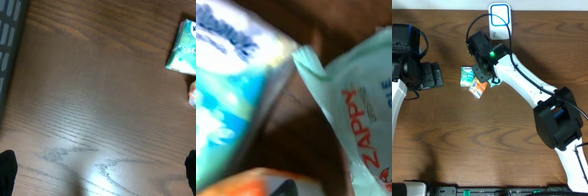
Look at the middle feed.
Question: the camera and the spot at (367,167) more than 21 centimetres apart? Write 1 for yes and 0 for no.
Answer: 0

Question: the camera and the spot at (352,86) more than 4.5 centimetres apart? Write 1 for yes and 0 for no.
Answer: 1

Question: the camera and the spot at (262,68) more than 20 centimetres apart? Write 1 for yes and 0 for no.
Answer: 0

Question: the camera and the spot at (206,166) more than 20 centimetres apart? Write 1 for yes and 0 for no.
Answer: 0

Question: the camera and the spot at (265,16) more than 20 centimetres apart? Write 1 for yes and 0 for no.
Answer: 0

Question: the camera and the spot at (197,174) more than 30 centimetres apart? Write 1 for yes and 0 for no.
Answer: 0

